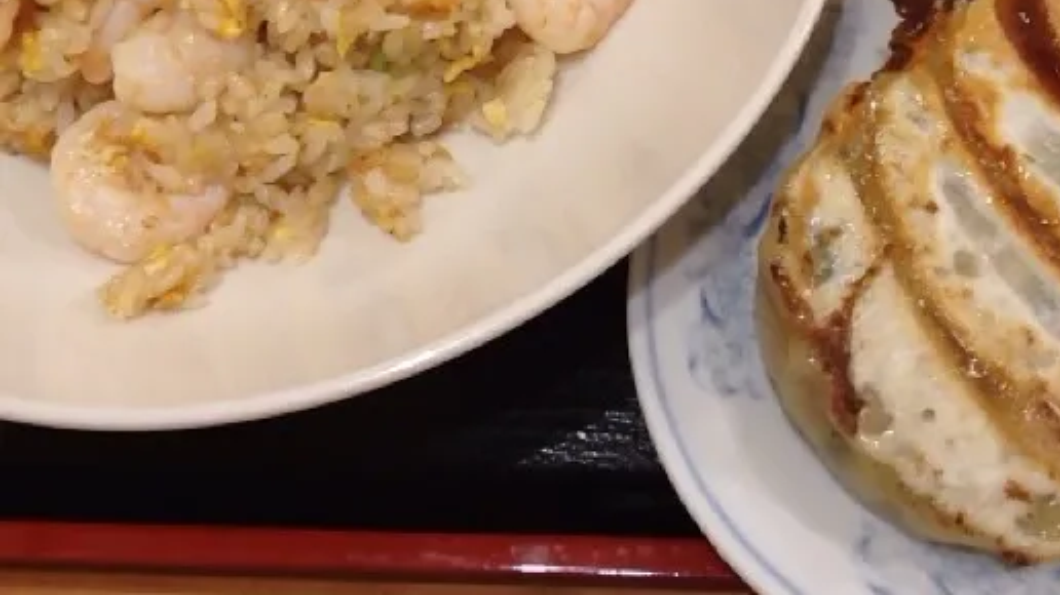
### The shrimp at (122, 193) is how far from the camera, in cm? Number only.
49.0

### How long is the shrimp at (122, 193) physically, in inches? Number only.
1.4

